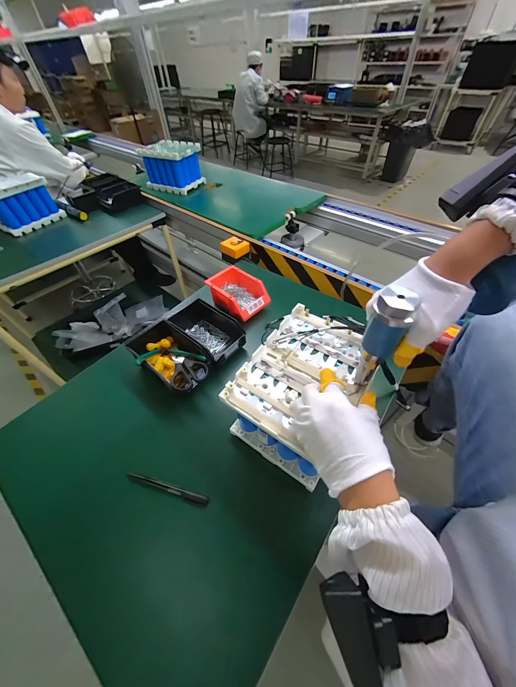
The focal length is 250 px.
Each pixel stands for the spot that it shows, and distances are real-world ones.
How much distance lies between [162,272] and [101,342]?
78.0 centimetres

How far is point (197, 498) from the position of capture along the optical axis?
0.41m

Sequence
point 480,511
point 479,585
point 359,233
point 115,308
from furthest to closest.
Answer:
point 115,308, point 359,233, point 480,511, point 479,585

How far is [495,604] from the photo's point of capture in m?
0.22

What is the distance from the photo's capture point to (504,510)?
0.26 meters

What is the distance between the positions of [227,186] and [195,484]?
1.54 metres

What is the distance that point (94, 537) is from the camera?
41.7 cm

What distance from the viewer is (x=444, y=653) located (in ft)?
0.62

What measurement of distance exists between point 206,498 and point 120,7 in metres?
2.89

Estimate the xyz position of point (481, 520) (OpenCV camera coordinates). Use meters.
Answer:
(0.243, 0.193, 0.269)

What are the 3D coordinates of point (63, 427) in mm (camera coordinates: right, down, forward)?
(-424, 182, 537)

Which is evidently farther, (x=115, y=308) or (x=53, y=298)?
(x=53, y=298)

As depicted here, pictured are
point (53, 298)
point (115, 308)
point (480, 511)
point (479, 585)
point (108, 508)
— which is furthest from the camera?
point (53, 298)

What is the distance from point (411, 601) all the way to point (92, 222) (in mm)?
1676

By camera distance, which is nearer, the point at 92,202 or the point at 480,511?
the point at 480,511

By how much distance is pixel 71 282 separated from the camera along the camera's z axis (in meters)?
2.13

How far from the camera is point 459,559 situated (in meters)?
0.27

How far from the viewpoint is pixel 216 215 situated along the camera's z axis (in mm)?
1455

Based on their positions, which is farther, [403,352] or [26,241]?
[26,241]

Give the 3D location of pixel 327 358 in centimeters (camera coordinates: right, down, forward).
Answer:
(11.6, 2.5, 41.3)

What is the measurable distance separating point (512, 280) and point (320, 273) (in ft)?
1.84

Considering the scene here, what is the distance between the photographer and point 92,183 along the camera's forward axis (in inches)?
54.27

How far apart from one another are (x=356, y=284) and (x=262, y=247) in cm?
37.3
